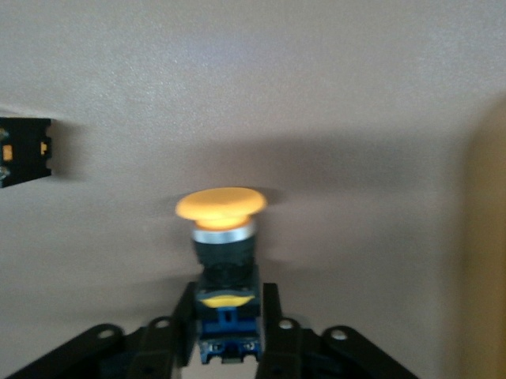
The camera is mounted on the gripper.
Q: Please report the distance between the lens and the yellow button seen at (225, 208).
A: 13.1 cm
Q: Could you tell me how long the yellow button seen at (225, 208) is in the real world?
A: 4.0 cm
